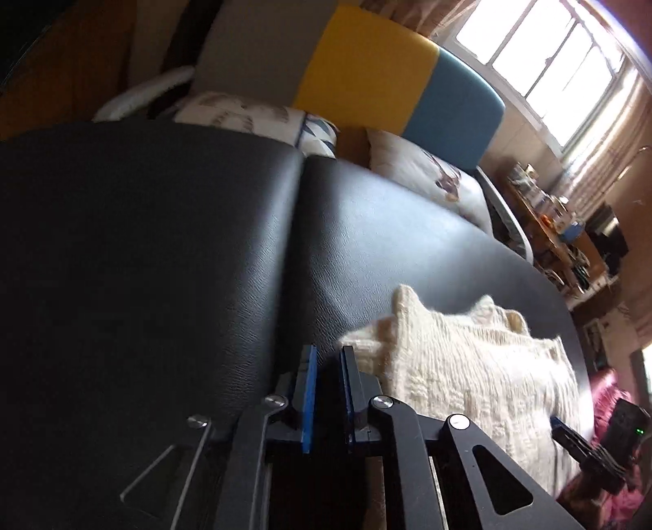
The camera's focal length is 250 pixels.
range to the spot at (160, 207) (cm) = 19
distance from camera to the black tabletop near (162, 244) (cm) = 17
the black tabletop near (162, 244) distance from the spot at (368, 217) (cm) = 22
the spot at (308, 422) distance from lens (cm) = 8
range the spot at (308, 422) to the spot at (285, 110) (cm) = 74
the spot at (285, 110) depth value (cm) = 58
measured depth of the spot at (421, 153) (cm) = 68
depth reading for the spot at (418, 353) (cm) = 15
